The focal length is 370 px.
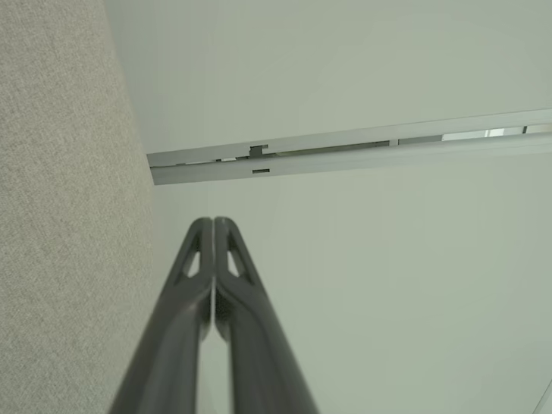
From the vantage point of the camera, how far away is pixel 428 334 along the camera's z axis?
3.365 ft

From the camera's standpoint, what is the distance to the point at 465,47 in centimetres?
65.3

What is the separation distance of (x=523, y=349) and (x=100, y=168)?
46.22 inches

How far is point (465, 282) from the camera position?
0.94 m

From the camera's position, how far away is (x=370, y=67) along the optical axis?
26.00 inches

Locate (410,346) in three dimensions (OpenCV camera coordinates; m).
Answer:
(0.352, 0.369, 1.050)

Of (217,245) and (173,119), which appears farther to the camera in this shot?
(173,119)

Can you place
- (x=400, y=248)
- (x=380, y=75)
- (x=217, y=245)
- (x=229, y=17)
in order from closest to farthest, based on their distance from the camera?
(x=217, y=245) < (x=229, y=17) < (x=380, y=75) < (x=400, y=248)

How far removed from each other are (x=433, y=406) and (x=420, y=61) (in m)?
1.02

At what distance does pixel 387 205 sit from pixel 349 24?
36.8 centimetres

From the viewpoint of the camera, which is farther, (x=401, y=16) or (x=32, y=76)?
(x=401, y=16)

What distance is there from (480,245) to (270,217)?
0.45 meters

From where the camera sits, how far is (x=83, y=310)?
0.24m

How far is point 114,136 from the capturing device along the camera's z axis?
323 millimetres

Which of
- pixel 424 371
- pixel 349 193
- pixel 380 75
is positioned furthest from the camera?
pixel 424 371

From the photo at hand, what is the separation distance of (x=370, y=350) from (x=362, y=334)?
7.2 centimetres

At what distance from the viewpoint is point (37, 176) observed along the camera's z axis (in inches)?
8.08

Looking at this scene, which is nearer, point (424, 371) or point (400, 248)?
point (400, 248)

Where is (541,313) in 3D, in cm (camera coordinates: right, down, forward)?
(63.1, 25.7, 99.6)

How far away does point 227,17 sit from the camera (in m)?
0.60

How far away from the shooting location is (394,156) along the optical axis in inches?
29.91

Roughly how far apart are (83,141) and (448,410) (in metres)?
1.32

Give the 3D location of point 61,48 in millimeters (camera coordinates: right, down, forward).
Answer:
(-155, -118, 246)
